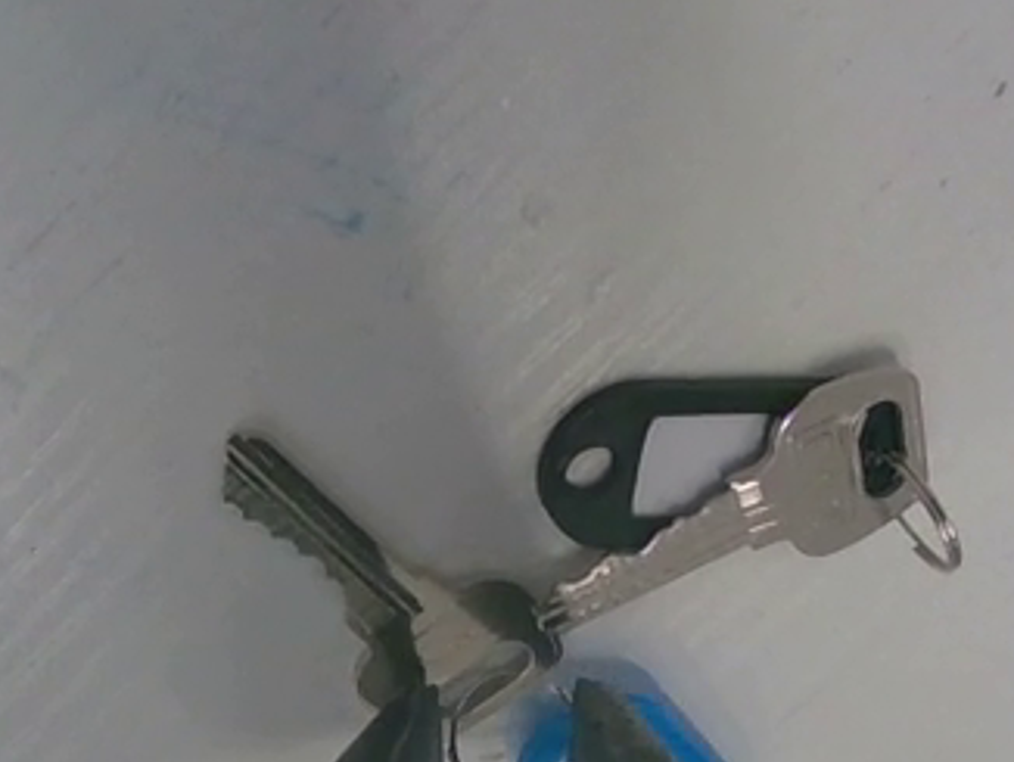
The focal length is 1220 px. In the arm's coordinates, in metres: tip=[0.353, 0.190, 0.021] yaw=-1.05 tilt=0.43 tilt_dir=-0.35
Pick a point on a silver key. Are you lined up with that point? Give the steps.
Silver key: pixel (331, 555)
Spot straight below the gripper: (491, 682)
Offset right in the image ≈ -0.019 m
Offset up in the image ≈ 0.023 m
Image right, in the arm's axes = (cos(yaw), sin(yaw)) = (cos(-1.05), sin(-1.05)) = (0.498, -0.867)
Image up, in the arm's axes = (-sin(yaw), cos(yaw)) = (0.867, 0.498)
Move = offset right × image right + offset up × image up = -0.019 × (0.498, -0.867) + 0.023 × (0.867, 0.498) = (0.010, 0.028) m
Target = tip + move = (0.353, 0.190) + (0.010, 0.028) = (0.363, 0.218) m
Length of the move = √(0.010² + 0.028²) = 0.030 m
Lined up (within 0.02 m)? 0.030 ≥ 0.02, so no
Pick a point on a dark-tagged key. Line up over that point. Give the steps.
Dark-tagged key: pixel (713, 458)
Spot straight below the gripper: (491, 682)
Offset right in the image ≈ 0.028 m
Offset up in the image ≈ 0.027 m
Image right, in the arm's axes = (cos(yaw), sin(yaw)) = (cos(-1.05), sin(-1.05)) = (0.498, -0.867)
Image up, in the arm's axes = (-sin(yaw), cos(yaw)) = (0.867, 0.498)
Move = offset right × image right + offset up × image up = 0.028 × (0.498, -0.867) + 0.027 × (0.867, 0.498) = (0.037, -0.011) m
Target = tip + move = (0.353, 0.190) + (0.037, -0.011) = (0.390, 0.179) m
Length of the move = √(0.037² + (-0.011)²) = 0.039 m
Lined up before the move (within 0.02 m)? 0.039 ≥ 0.02, so no
